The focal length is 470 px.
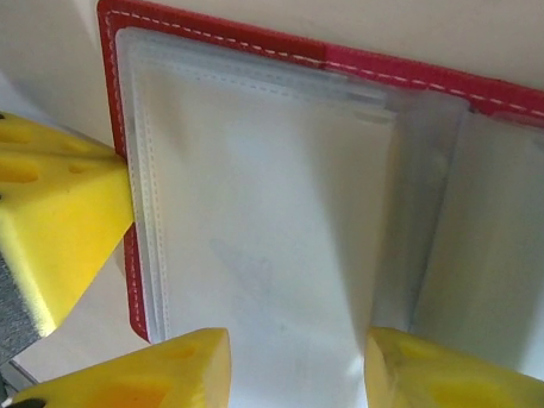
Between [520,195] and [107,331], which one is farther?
[107,331]

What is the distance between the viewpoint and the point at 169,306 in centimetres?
13.1

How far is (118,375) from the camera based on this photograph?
2.88 inches

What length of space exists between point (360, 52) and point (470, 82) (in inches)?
0.73

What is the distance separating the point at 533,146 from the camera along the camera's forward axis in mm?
66

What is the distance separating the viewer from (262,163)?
0.298ft

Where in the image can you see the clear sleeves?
[272,196]

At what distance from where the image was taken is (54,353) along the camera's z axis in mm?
230

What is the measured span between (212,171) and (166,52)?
2.6 centimetres

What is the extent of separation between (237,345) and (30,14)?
103mm

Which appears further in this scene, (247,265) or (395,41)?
(247,265)

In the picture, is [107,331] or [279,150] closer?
[279,150]

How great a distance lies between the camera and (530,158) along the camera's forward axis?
0.219 feet

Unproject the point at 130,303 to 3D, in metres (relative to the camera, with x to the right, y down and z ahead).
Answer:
(-0.045, 0.032, 0.152)

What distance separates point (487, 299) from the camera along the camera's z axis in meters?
0.080

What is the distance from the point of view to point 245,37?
0.087 metres

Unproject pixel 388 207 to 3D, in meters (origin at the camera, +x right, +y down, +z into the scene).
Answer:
(0.020, 0.001, 0.080)

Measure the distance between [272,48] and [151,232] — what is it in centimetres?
5.9
